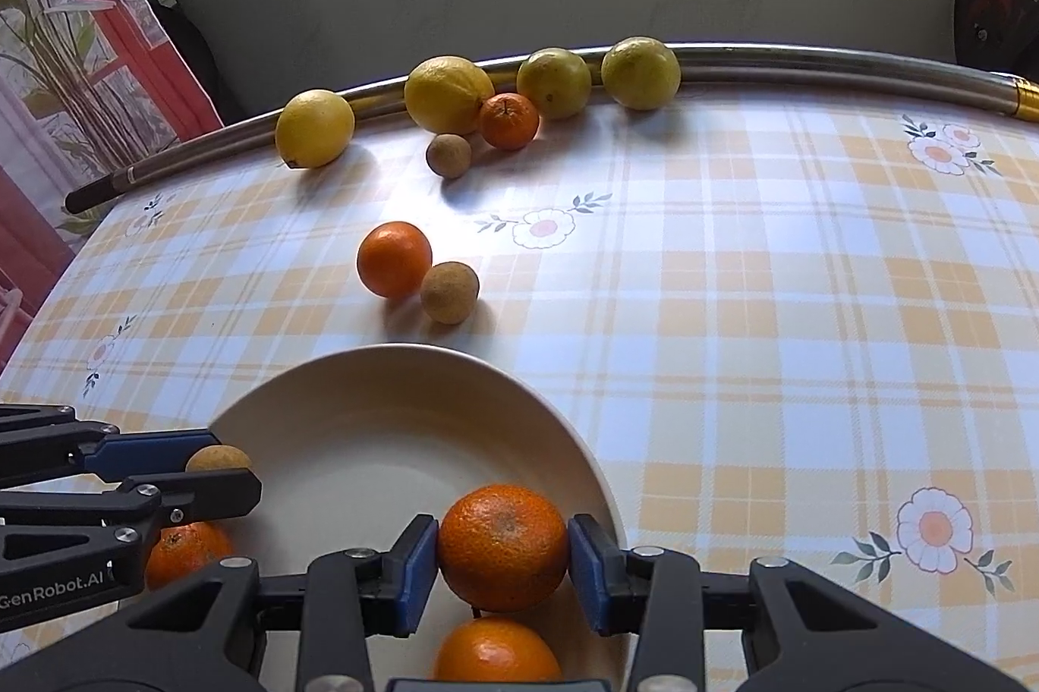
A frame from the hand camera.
Input: If a portrait-mode effect kept the foreground crisp and blurred the background, which of the small brown fruit at (450, 285) or the orange fruit at (501, 545) would end up blurrier?
Output: The small brown fruit.
Input: Would it be a mistake to say the small brown fruit at (450, 285) is farther from the camera than the orange fruit at (501, 545)?
Output: No.
Input: Suppose a robot drags the beige plate at (361, 439) a little to the left. Relative to the image, is that away from the centre or toward the centre?
Output: Away from the centre.
